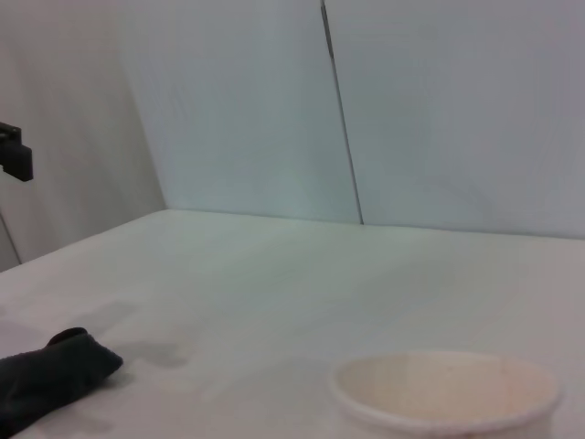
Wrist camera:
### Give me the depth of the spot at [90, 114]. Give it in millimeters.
1265 millimeters

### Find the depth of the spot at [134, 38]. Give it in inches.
30.0 inches

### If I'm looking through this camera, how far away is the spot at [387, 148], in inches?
21.3 inches

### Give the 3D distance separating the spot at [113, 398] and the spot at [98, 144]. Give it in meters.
1.034 meters

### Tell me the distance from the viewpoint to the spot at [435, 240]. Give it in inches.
20.3 inches

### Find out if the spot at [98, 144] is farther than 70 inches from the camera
no

